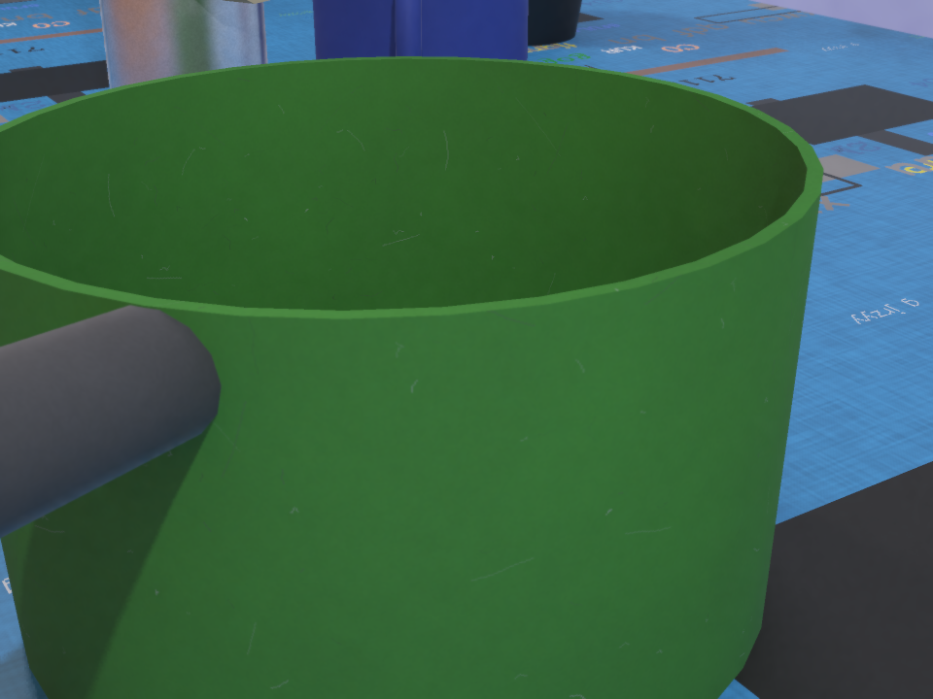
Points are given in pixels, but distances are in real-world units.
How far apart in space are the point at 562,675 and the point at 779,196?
11.1 centimetres

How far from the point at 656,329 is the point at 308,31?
2.265 feet

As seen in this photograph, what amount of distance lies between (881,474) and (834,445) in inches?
0.68

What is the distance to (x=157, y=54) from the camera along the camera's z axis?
41.2 centimetres

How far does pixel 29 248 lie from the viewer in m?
0.290

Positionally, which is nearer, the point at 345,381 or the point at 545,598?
the point at 345,381

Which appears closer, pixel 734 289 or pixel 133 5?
pixel 734 289

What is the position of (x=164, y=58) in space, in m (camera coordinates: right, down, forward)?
(-0.094, -0.091, 0.412)

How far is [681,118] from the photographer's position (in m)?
0.308

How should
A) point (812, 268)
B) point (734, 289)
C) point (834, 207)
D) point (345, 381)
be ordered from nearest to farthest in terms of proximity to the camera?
1. point (345, 381)
2. point (734, 289)
3. point (812, 268)
4. point (834, 207)

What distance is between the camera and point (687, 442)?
0.707 feet

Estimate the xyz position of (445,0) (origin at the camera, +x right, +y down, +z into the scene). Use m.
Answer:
(-0.008, -0.138, 0.523)

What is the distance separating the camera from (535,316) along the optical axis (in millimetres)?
190

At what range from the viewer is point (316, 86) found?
33.7cm

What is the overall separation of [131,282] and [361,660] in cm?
14.6

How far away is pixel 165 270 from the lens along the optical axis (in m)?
0.332

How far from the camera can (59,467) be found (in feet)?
0.522
